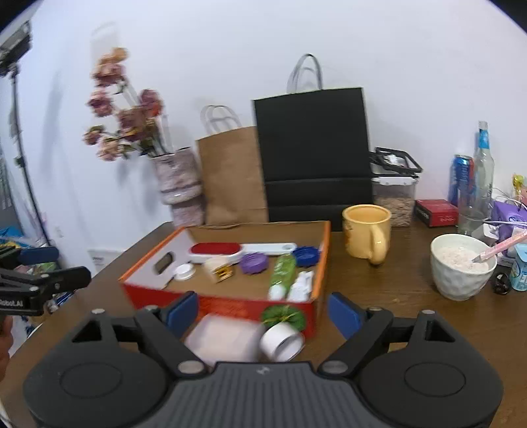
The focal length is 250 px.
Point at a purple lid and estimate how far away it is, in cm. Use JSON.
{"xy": [253, 262], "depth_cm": 45.5}
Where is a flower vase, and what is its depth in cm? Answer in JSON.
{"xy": [176, 170], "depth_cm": 63.0}
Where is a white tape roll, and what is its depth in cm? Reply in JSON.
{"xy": [282, 342], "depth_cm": 25.4}
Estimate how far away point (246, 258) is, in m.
0.470
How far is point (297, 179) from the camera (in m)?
0.542
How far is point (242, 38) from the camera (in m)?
0.497
